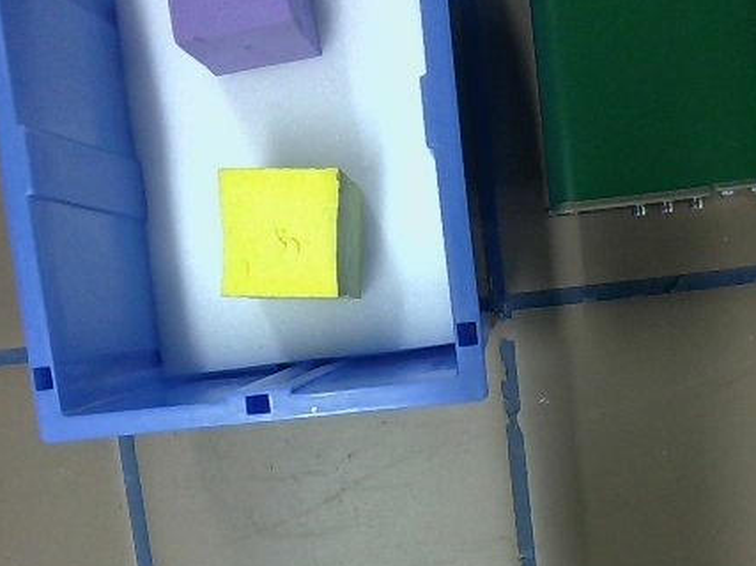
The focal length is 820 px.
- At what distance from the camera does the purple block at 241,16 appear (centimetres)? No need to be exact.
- About 40 cm.
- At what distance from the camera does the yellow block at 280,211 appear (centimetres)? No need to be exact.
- About 41 cm.
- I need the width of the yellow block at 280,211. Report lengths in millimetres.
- Close to 58 mm.
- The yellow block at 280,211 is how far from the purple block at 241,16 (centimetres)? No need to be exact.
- Looks like 10 cm.
